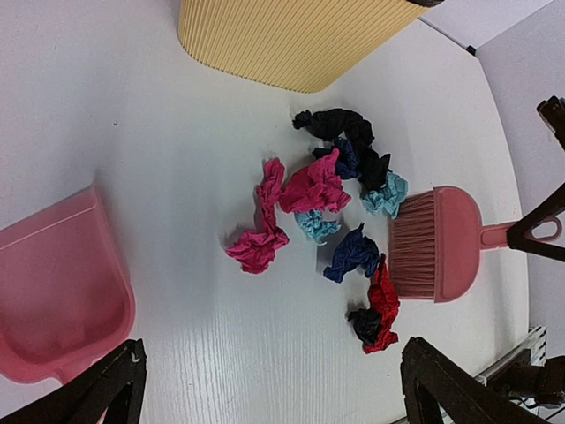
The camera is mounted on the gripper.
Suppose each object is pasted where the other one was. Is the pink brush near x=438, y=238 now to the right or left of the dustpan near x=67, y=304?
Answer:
left
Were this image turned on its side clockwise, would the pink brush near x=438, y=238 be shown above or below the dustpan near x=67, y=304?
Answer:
below
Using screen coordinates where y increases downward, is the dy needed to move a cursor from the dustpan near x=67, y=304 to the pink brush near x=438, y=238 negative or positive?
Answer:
negative
